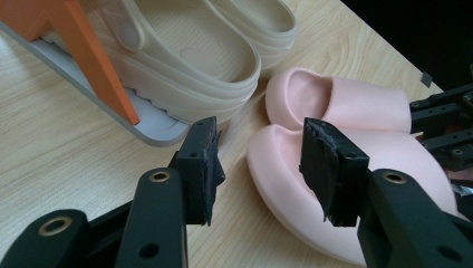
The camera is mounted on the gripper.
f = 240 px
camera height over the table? 193 mm
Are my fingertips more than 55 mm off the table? Yes
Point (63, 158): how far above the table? 0 mm
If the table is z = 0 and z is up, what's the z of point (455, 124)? 87 mm
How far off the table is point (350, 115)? 60 mm
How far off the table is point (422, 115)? 80 mm
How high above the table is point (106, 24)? 62 mm
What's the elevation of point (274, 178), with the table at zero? 43 mm
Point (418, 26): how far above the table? 36 mm
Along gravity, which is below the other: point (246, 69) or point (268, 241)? Point (268, 241)
